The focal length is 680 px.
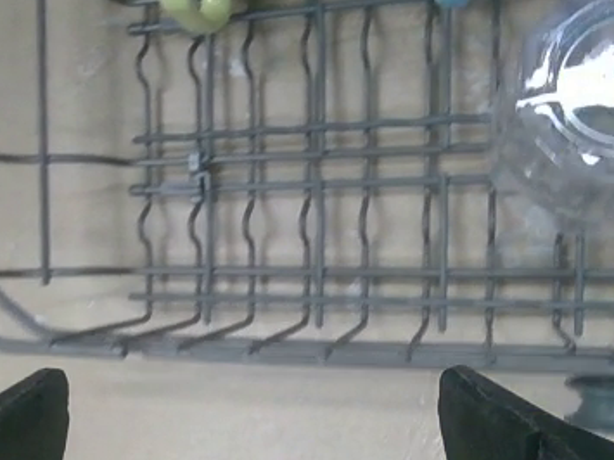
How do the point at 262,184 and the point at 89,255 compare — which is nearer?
the point at 262,184

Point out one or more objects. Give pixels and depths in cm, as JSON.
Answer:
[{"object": "rack", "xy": [298, 198], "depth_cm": 34.7}]

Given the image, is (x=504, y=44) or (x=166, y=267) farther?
(x=166, y=267)

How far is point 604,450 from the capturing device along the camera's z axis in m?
0.096

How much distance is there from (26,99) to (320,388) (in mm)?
235

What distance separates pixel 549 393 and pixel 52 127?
0.982ft

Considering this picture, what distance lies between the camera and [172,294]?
36.1cm

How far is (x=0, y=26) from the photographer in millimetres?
395

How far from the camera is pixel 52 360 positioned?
386 mm

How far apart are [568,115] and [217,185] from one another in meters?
0.183

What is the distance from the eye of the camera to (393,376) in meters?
0.337

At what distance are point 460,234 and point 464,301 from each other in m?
0.032

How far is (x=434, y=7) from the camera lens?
333mm

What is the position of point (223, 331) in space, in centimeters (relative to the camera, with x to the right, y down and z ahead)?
(-4.4, 5.4, 35.8)

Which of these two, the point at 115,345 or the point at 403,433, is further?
the point at 403,433

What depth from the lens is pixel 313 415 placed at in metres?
0.347

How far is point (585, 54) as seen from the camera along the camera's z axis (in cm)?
22.3

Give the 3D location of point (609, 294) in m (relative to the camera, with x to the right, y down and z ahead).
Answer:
(0.135, 0.030, 0.312)
